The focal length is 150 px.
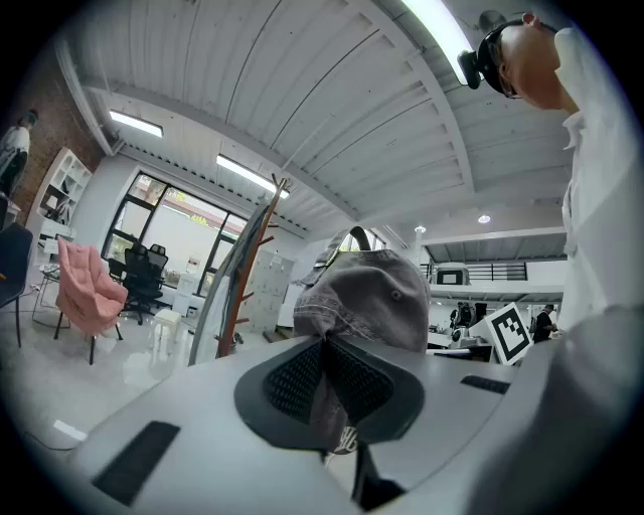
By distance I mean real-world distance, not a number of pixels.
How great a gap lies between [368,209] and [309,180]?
4.171 ft

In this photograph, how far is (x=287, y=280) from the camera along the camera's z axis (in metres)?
3.687

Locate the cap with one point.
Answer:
(369, 303)

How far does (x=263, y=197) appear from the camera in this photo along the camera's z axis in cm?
250.7

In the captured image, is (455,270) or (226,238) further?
(226,238)

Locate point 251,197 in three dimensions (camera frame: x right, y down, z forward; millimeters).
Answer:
(-1764, -1474, 3332)

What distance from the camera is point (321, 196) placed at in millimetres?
2450

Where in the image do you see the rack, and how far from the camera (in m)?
(244,275), 0.670 m

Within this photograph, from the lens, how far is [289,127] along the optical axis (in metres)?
1.504

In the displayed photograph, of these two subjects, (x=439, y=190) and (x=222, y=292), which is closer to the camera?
(x=222, y=292)

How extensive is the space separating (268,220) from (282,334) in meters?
3.279

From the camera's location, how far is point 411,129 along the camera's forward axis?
1187 millimetres

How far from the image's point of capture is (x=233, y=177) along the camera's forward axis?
8.699ft

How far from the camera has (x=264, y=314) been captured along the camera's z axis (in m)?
3.269

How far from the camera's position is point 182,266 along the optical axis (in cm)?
278.5

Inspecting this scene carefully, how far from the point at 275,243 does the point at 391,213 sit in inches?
120.53

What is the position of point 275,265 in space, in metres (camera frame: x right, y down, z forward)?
(-1.163, 0.154, 3.518)

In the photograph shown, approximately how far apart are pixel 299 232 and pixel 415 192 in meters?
3.177

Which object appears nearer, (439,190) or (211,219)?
(439,190)
